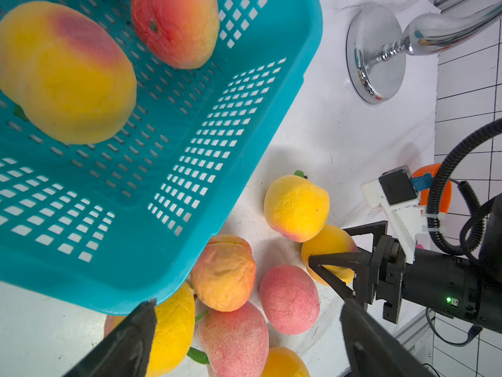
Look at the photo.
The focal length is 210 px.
Since the pink-orange peach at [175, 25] won't move, the basket at [89, 224] must go to the right in the image to meet it.
Sliding the basket at [89, 224] over to the pink-orange peach would move it in the image in this vertical direction: up.
